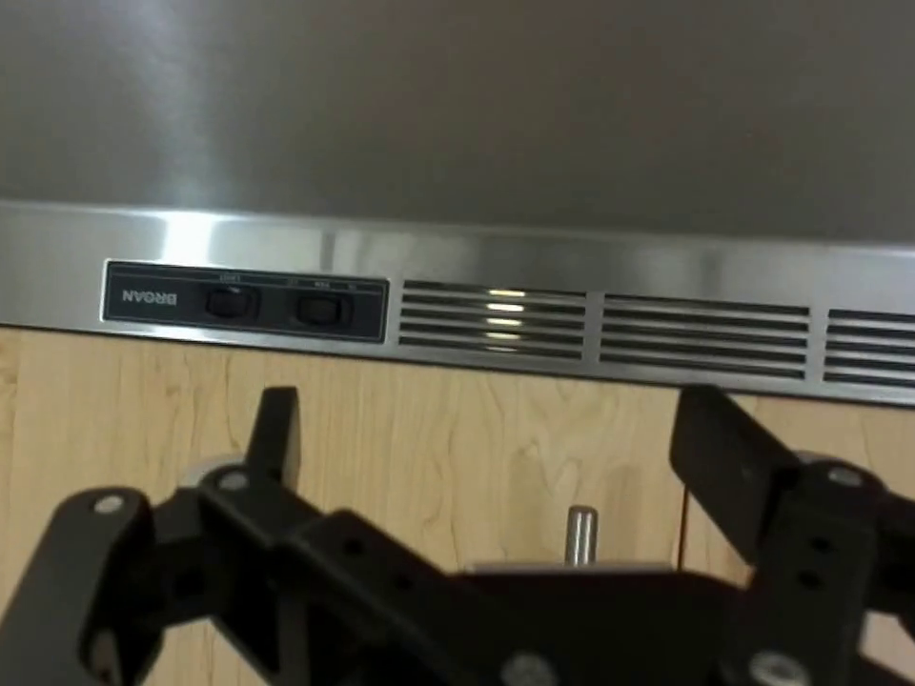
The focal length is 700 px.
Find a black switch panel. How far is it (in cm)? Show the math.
Pixel: (277, 305)
Edge pixels: (104, 292), (385, 311)
Size in pixels = √((385 - 104)² + (311 - 292)²) = 282 px
Physical size ≈ 14.3 cm
Depth = focal length · physical size / size in pixels = 700 · 14.3 / 282 = 35.5 cm
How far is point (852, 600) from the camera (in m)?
0.08
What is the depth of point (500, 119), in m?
0.25
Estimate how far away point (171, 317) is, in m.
0.35
